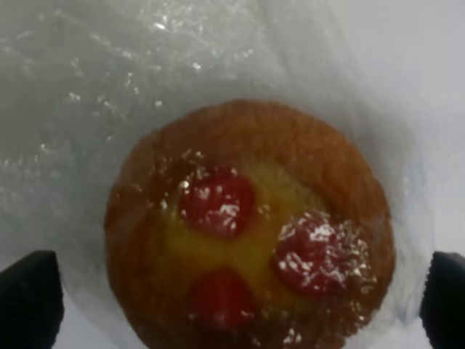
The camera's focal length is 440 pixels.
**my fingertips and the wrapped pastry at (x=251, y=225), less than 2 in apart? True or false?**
true

